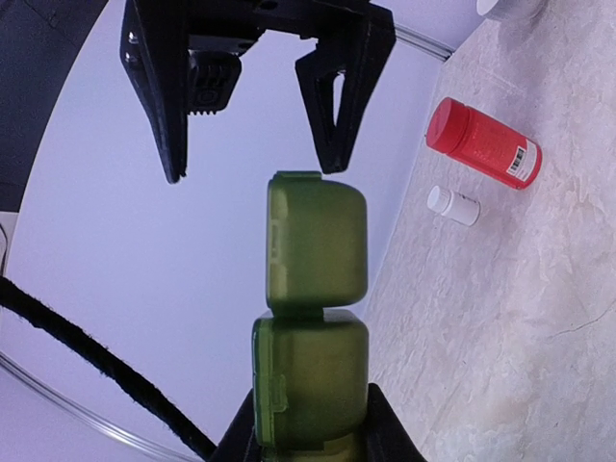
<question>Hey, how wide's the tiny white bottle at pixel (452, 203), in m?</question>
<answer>0.030 metres</answer>
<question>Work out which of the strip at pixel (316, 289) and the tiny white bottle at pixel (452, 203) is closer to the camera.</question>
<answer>the strip</answer>
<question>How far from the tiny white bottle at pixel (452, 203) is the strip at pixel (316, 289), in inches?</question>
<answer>13.2 inches</answer>
